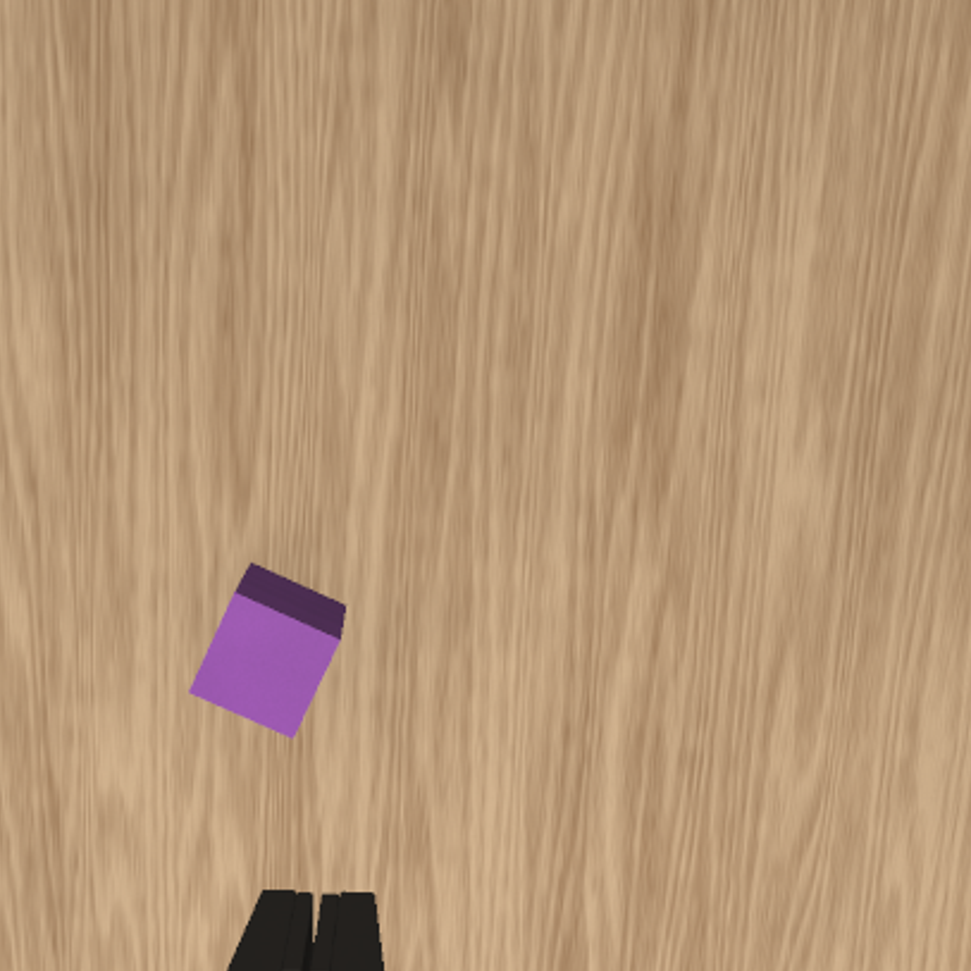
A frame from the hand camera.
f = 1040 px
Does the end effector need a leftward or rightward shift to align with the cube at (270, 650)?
left
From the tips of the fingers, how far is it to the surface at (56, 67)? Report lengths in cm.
roughly 20.1 cm
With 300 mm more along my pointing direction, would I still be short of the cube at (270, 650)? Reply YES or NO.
NO
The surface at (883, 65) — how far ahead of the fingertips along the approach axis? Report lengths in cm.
roughly 13.6 cm
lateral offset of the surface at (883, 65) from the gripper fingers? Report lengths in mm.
118 mm right
